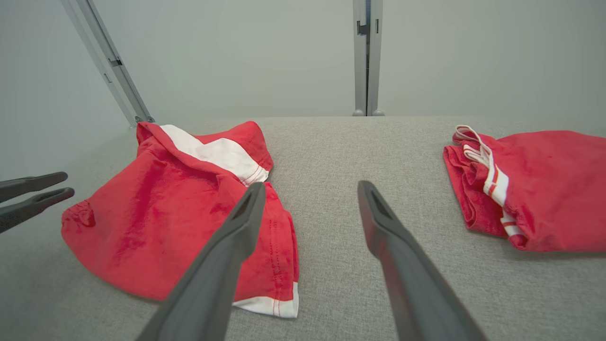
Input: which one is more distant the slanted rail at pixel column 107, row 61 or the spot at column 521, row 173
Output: The slanted rail at pixel column 107, row 61
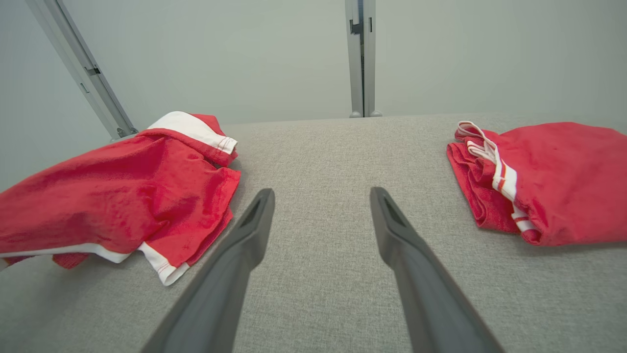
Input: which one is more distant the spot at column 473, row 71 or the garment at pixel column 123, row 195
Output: The spot at column 473, row 71
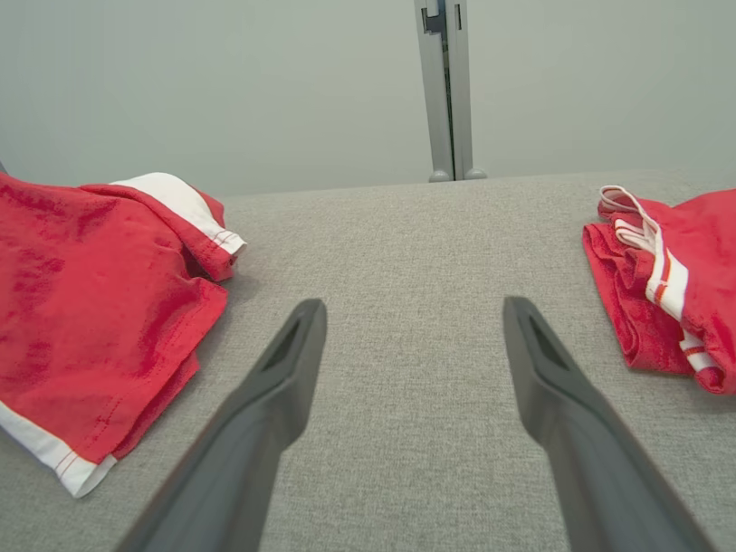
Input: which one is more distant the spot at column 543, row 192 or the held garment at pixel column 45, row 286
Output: The spot at column 543, row 192
